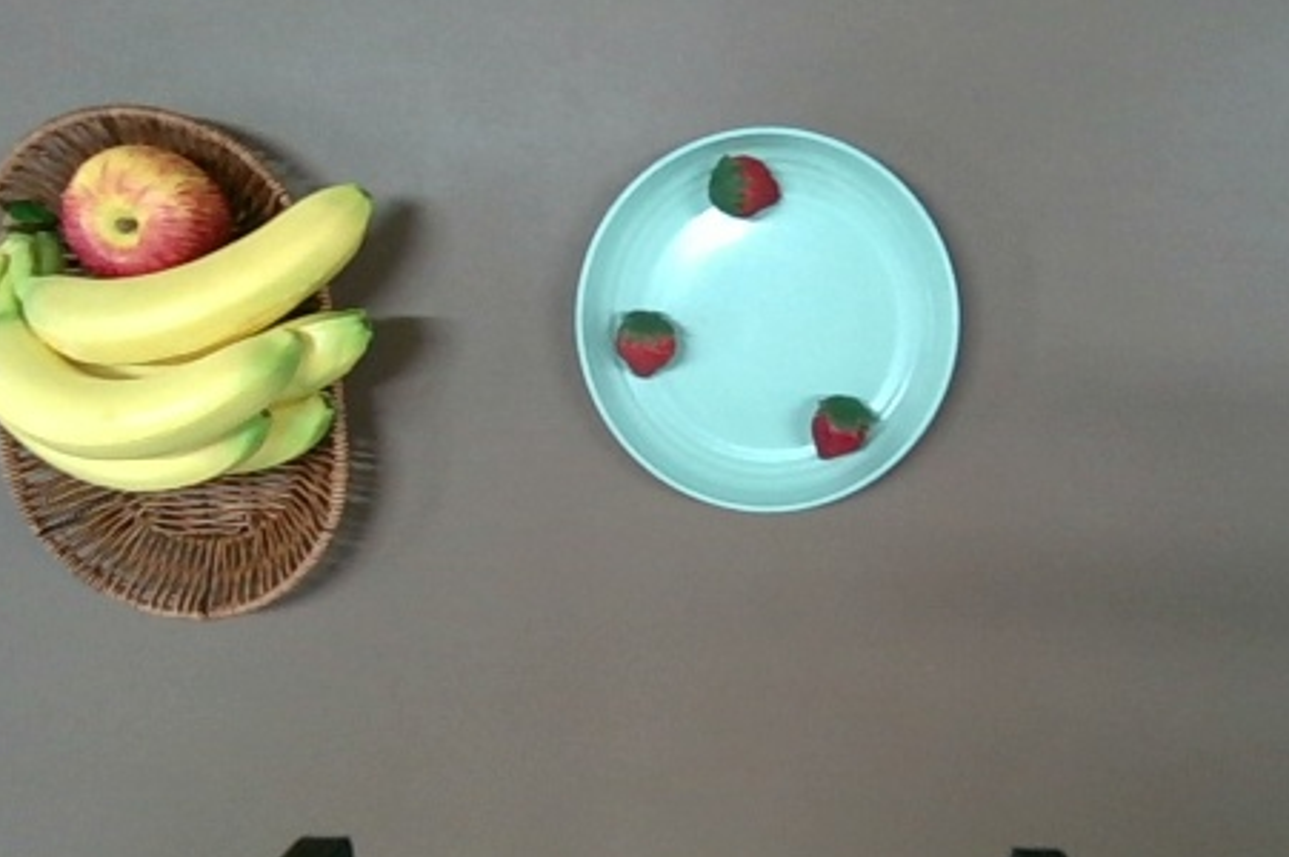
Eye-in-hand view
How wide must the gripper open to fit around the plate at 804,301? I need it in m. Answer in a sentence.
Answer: The plate at 804,301 has a width of 0.198m.
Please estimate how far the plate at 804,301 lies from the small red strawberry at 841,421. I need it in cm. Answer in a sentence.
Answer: The real-world distance between the plate at 804,301 and the small red strawberry at 841,421 is approximately 6.9cm.
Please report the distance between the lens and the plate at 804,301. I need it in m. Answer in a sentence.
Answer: Looking through the camera, the plate at 804,301 is about 0.592m away.
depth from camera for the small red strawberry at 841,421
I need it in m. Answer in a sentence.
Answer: Measured from the camera, the small red strawberry at 841,421 is 0.580m away.
